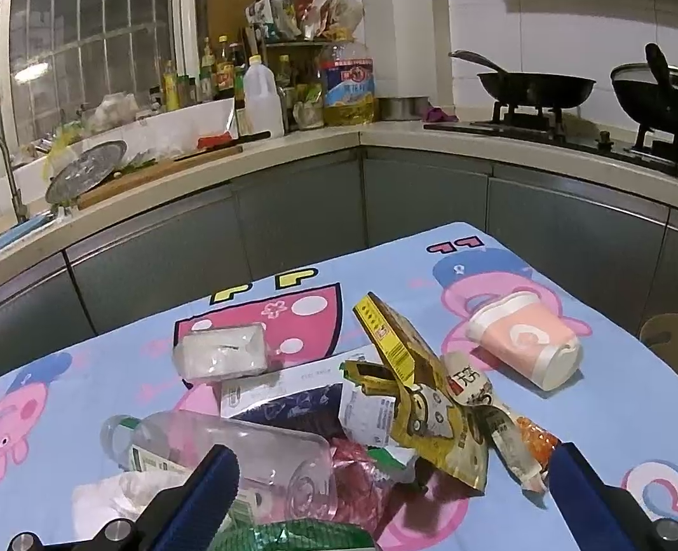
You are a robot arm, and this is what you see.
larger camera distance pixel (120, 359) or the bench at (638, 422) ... Pixel (120, 359)
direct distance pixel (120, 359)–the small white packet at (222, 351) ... 23.8 centimeters
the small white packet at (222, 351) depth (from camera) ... 25.9 centimeters
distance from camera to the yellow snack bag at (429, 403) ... 21.3 centimeters
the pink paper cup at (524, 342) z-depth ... 28.8 centimeters
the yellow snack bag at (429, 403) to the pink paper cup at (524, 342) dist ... 12.6 centimeters
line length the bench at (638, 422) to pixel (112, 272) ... 83.7 centimeters
